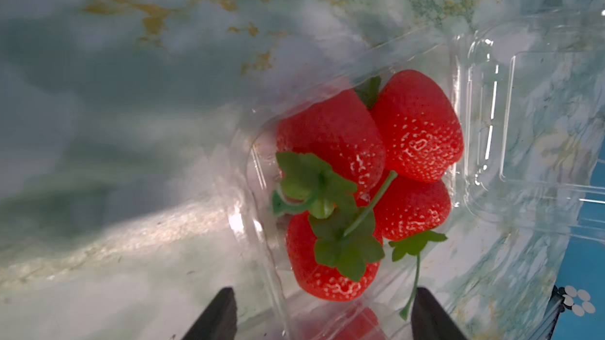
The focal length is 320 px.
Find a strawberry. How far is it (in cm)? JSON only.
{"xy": [414, 113], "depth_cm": 12.7}
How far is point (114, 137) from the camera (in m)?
0.095
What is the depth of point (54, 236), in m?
0.094
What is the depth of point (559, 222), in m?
0.434
